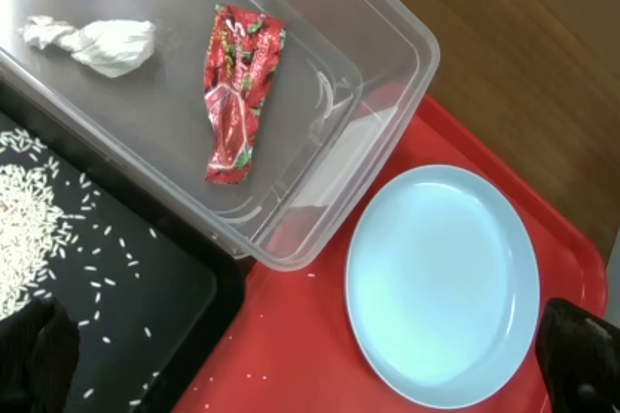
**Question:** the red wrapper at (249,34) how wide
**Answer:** My estimate is 4.2 centimetres.

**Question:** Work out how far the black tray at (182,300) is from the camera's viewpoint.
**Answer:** Somewhere near 31.8 centimetres.

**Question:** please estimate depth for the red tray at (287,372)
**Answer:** The camera is 33.5 centimetres from the red tray at (287,372).

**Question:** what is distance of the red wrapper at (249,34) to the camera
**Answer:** That's 36.3 centimetres.

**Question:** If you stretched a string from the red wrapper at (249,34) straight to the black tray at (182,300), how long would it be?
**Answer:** The distance is about 19.6 centimetres.

